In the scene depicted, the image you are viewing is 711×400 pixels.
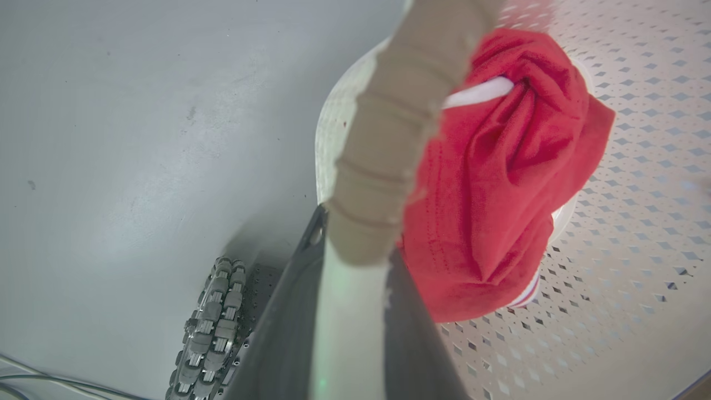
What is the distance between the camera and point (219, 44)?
329 mm

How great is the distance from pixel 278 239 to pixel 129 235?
0.211 metres

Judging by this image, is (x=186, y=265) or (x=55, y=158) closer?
(x=55, y=158)

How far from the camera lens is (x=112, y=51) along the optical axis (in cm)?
30.5

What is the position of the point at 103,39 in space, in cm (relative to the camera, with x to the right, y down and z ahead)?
(-29.2, -17.6, 29.8)

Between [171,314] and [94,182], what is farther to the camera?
[171,314]

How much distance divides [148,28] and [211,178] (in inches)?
7.60

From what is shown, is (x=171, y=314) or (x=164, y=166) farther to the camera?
(x=171, y=314)

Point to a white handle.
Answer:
(345, 322)

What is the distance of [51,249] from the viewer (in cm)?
36.5

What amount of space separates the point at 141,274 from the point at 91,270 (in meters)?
0.069

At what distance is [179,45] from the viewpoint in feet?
1.051

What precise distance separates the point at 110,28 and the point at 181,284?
0.364 m

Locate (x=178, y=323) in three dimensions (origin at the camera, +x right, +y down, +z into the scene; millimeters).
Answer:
(-301, 226, 454)

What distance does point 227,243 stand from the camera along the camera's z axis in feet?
1.394

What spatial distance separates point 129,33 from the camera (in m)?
0.303

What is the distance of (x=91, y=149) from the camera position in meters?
0.335

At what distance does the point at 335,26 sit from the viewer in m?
0.348
